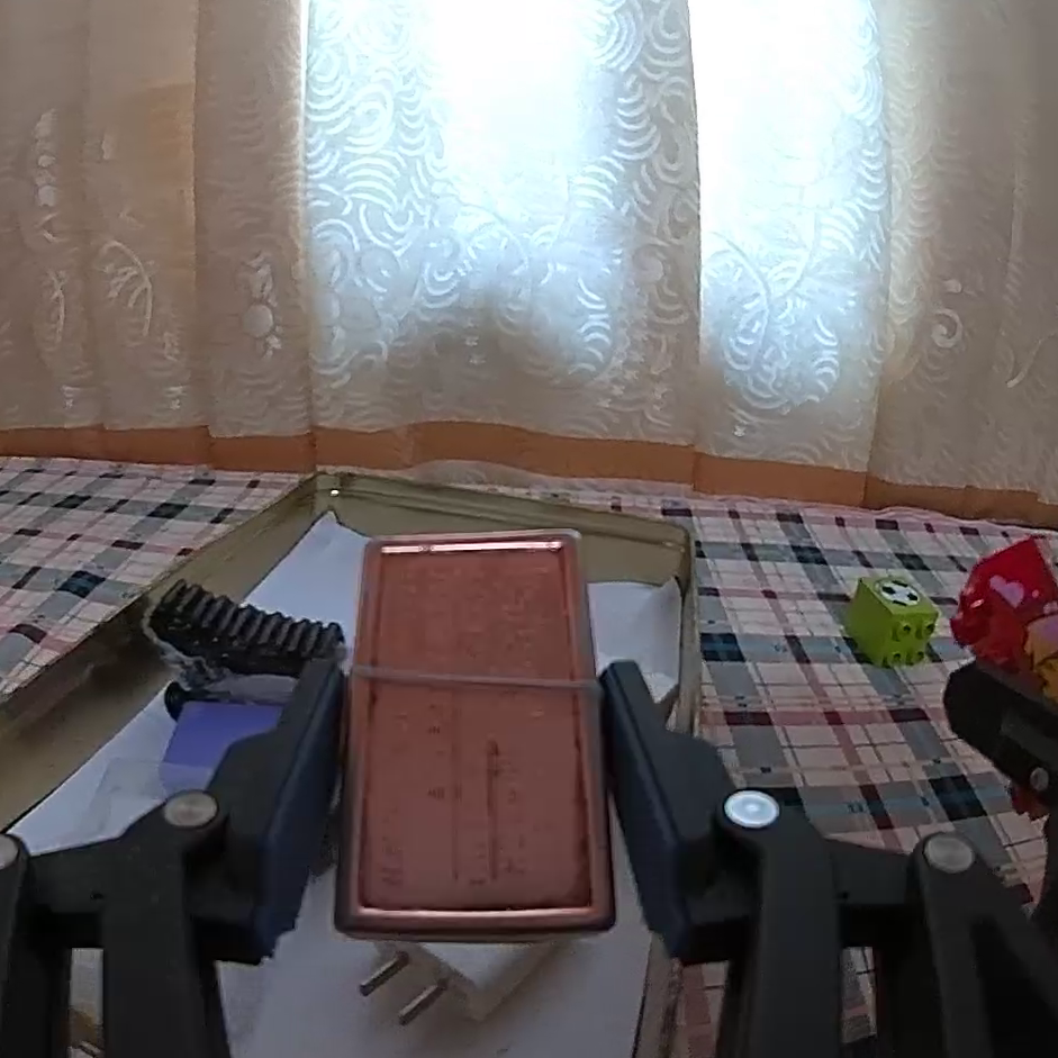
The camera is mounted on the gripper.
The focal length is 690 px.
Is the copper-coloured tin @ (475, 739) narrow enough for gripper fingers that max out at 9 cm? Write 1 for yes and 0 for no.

1

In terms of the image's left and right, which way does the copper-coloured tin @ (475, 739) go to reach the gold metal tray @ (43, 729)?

left

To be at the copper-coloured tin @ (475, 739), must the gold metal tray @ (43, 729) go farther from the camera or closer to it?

closer

